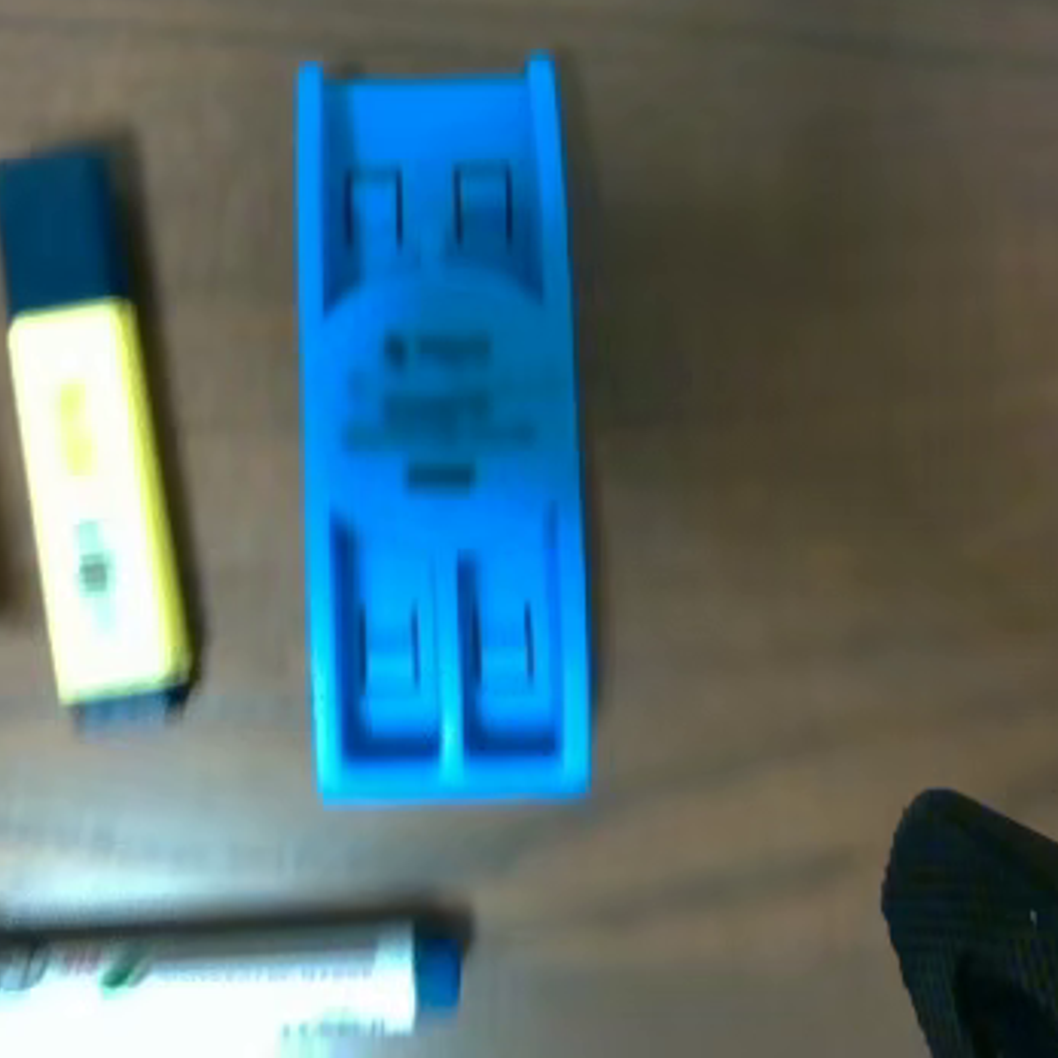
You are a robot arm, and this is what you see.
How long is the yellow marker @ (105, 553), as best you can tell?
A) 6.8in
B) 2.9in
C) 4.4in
C)
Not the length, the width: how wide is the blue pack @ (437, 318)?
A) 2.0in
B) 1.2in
A)
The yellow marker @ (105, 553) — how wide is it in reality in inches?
1.0in
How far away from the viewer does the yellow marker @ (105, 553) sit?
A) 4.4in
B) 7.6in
B)
